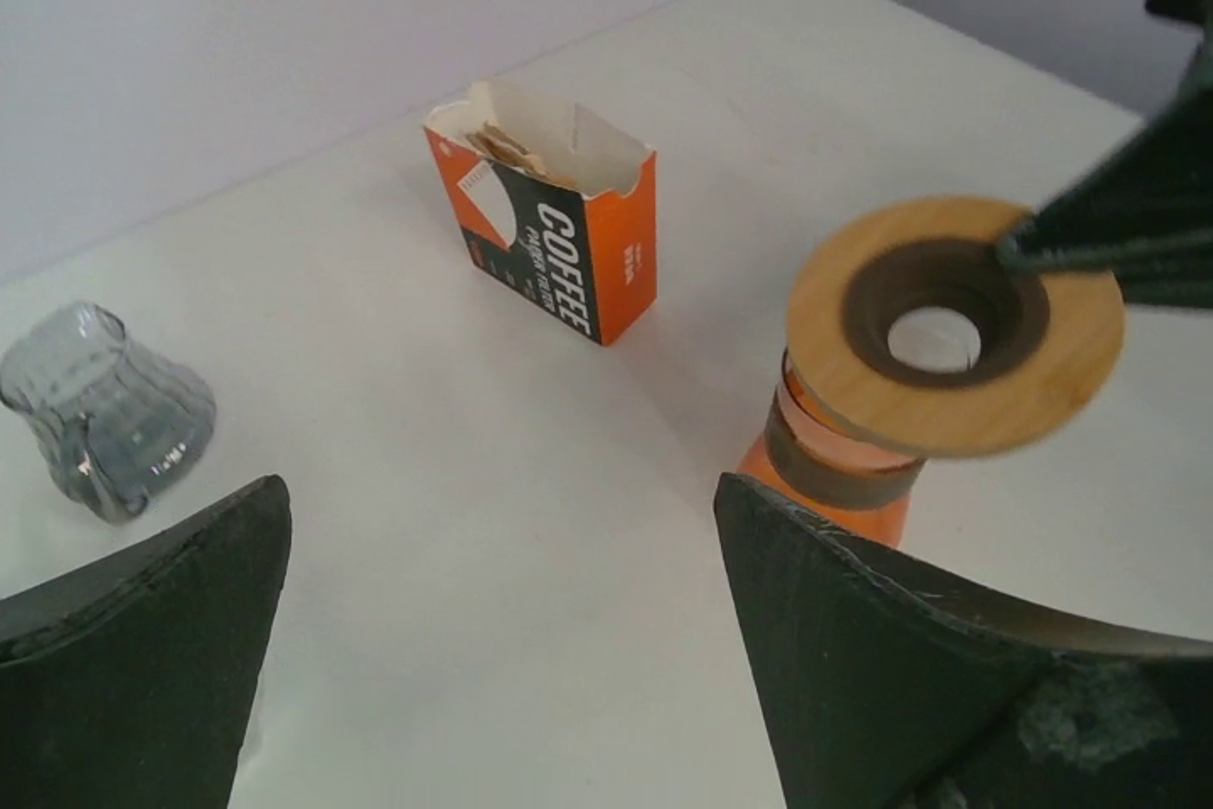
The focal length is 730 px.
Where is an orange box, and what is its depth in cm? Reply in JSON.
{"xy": [558, 219], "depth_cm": 40.9}
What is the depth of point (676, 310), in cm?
49.8
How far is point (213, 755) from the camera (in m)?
0.111
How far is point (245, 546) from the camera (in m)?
0.123
